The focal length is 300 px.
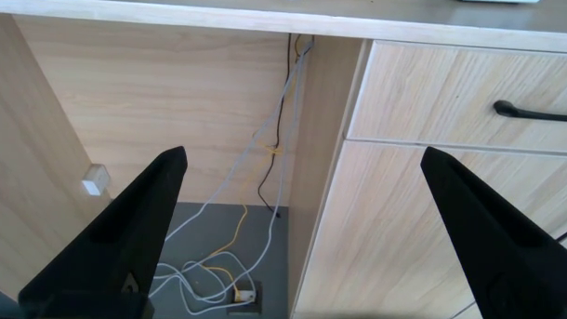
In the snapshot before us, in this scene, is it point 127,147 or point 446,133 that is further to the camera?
point 127,147

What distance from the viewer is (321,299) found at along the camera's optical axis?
2.528 feet

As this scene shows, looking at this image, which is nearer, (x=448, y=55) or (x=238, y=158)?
(x=448, y=55)

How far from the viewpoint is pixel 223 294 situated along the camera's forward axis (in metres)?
1.164

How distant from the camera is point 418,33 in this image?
0.269 meters

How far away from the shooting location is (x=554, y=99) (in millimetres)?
318

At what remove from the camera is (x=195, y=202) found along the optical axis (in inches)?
56.13

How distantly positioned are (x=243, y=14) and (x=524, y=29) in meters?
0.234

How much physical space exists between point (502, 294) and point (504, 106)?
296 mm

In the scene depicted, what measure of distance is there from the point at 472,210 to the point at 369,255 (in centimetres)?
52.5

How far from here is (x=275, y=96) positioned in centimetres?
100.8

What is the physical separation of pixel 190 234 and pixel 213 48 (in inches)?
30.52

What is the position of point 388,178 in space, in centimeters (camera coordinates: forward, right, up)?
(41.4, 14.0, -2.6)

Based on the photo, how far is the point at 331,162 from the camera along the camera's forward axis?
406 mm

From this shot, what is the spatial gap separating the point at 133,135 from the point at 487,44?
113.4 centimetres

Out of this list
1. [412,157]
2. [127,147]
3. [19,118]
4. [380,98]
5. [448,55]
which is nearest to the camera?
[448,55]

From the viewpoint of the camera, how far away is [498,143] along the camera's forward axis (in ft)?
1.195

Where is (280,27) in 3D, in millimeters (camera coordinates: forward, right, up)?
(263, -2, 107)

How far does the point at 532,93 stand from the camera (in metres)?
0.313

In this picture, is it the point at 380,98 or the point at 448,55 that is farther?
the point at 380,98

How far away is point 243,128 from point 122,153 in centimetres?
50.5

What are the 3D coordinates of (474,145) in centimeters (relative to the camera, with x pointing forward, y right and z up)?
(36.7, 22.2, 1.5)

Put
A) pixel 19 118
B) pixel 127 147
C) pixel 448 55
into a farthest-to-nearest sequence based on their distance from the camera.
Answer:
1. pixel 127 147
2. pixel 19 118
3. pixel 448 55
